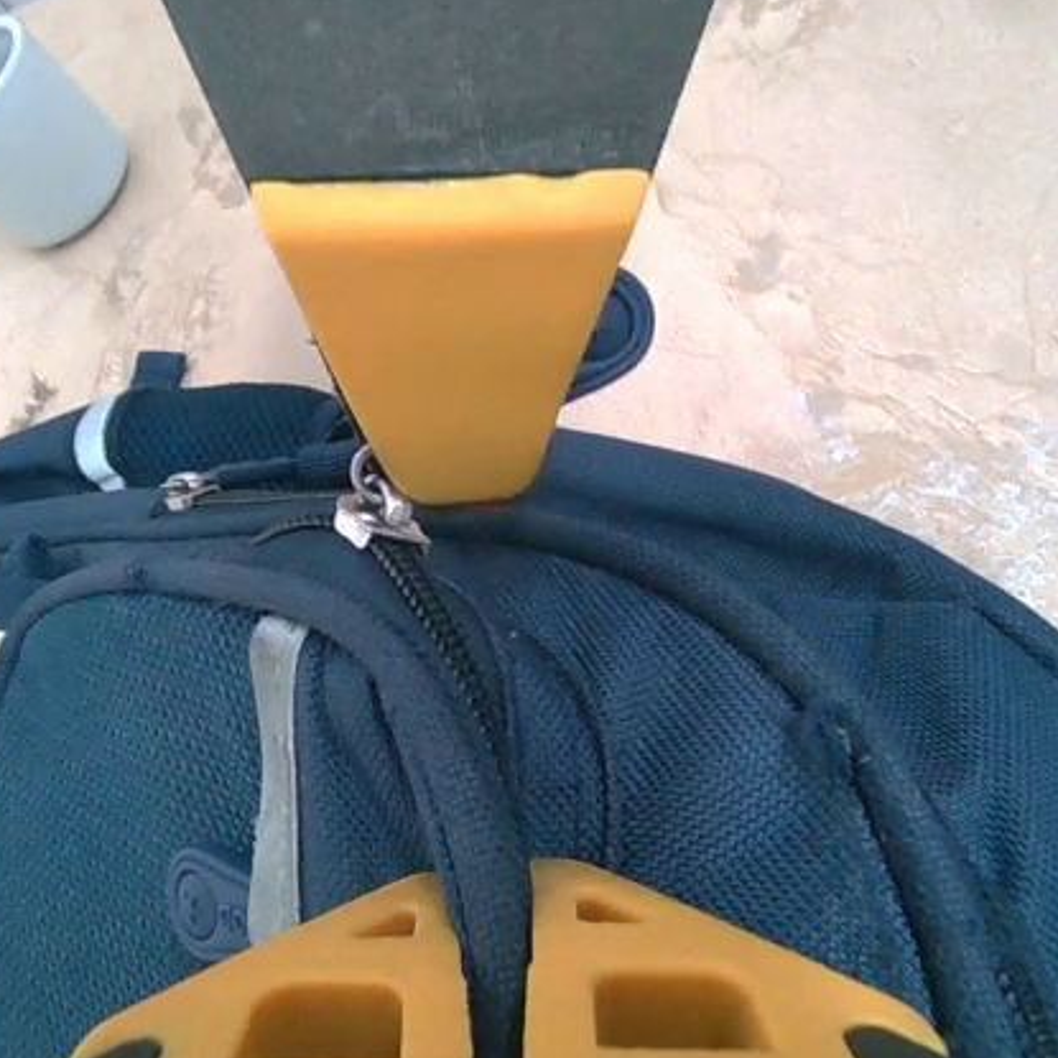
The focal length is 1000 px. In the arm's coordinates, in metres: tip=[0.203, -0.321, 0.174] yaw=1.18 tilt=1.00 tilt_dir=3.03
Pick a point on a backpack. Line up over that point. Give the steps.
Backpack: pixel (95, 791)
Spot straight below the gripper: (795, 1013)
Error right in the picture ≈ -0.065 m
Error up in the picture ≈ 0.022 m
Picture right, in the arm's axes = (cos(yaw), sin(yaw)) = (cos(1.18), sin(1.18)) = (0.381, 0.925)
Picture up, in the arm's axes = (-sin(yaw), cos(yaw)) = (-0.925, 0.381)
Move = error right * picture right + error up * picture up = -0.065 * (0.381, 0.925) + 0.022 * (-0.925, 0.381) = (-0.045, -0.052) m
Target = tip + move = (0.203, -0.321) + (-0.045, -0.052) = (0.158, -0.373) m
Length of the move = sqrt((-0.045)^2 + (-0.052)^2) = 0.069 m
Lined up before moving (within 0.02 m)? 0.069 >= 0.02, so no
